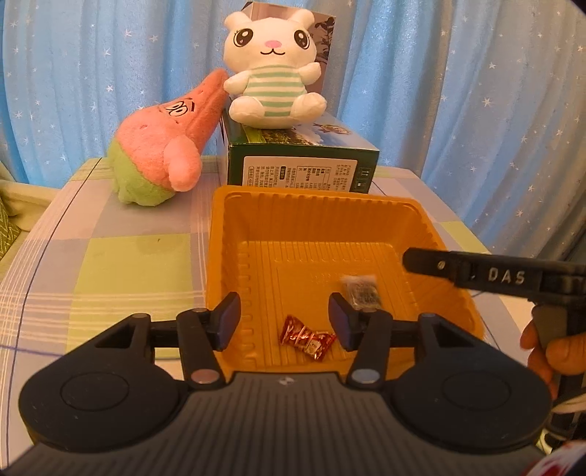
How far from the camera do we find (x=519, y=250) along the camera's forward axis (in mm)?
814

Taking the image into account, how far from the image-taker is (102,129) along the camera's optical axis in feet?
2.057

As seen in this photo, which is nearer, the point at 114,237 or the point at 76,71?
the point at 114,237

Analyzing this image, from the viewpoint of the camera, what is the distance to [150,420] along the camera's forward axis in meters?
0.041

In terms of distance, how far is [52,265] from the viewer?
0.832ft

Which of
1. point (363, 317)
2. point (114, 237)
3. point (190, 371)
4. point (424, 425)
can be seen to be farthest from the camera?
point (114, 237)

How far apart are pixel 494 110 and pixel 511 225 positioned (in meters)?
0.510

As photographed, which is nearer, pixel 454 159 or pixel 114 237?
pixel 114 237

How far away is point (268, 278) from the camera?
30.9 centimetres

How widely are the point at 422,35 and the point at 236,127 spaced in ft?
1.680

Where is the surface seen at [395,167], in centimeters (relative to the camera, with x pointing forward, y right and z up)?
(64.3, 27.8, 16.3)

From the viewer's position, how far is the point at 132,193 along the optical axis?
340mm

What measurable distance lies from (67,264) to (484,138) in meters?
0.953

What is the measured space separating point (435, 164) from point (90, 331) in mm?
876

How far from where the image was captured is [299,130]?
1.153 feet

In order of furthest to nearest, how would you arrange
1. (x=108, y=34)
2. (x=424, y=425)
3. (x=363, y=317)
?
(x=108, y=34) > (x=363, y=317) > (x=424, y=425)

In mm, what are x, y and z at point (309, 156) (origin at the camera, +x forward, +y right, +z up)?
(324, 29, 92)

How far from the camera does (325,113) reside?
1.541 ft

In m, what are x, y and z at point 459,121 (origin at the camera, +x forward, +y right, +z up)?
(0.617, 0.495, 0.315)

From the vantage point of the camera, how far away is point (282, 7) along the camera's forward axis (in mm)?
298

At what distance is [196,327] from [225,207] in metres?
0.227

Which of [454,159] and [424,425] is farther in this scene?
[454,159]

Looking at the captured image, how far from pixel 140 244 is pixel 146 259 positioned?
2.9cm
